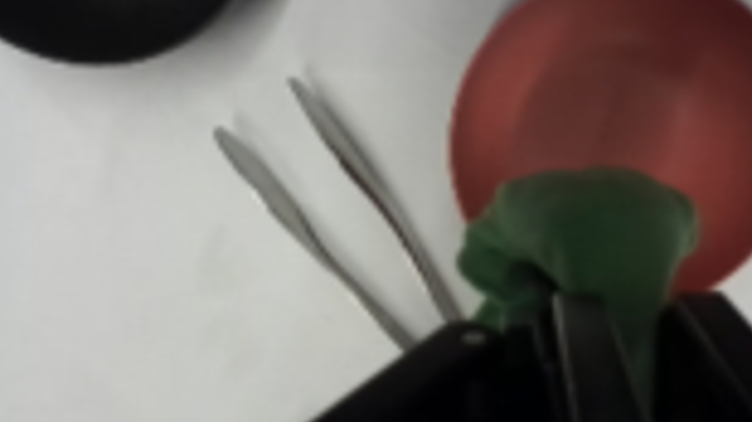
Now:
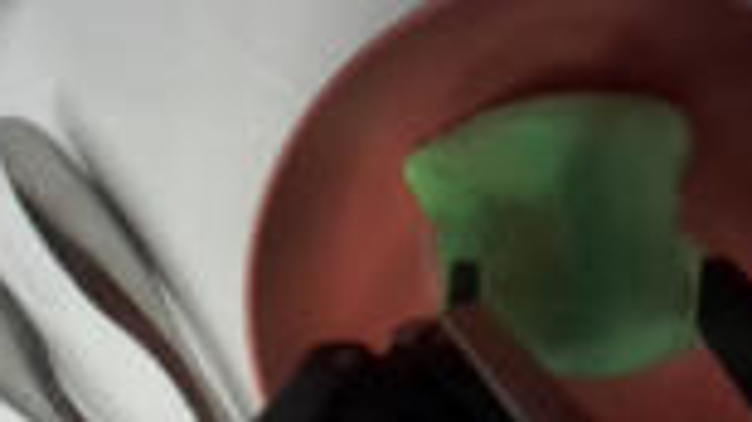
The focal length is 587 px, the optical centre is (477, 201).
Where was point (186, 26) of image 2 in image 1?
[384, 20]
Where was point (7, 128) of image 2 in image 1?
[295, 85]
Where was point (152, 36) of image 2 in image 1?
[364, 27]
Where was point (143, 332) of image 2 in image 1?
[372, 198]
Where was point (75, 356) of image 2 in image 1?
[323, 223]
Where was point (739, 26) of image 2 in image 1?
out of view
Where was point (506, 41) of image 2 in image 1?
[575, 13]
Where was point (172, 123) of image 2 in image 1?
[376, 78]
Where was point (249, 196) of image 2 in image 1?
[422, 119]
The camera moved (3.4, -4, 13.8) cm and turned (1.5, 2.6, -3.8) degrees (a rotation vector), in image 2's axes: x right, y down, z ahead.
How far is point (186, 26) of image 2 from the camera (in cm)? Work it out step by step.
In image 1: (384, 20)
Lens distortion: small
Corrected for the turn = (384, 20) rotated by (-1.5, -2.6, 3.8) degrees = (369, 29)
Shift in x = 369 − 186 = 183 px
Pixels from centre = 369 − 477 = -108 px
Depth = (focal length × move right − pixels from centre × move ahead) ÷ shift = (587 × 3.4 − (-108) × 13.8) ÷ 183 = (1995.8 − (-1490.4)) ÷ 183 = 3486.2 ÷ 183 = 19.1 cm
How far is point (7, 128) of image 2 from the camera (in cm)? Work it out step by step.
In image 1: (295, 85)
Lens distortion: small
Corrected for the turn = (295, 85) rotated by (-1.5, -2.6, 3.8) degrees = (274, 86)
Shift in x = 274 − 7 = 267 px
Pixels from centre = 274 − 477 = -203 px
Depth = (focal length × move right − pixels from centre × move ahead) ÷ shift = (587 × 3.4 − (-203) × 13.8) ÷ 267 = (1995.8 − (-2801.4)) ÷ 267 = 4797.2 ÷ 267 = 18.0 cm
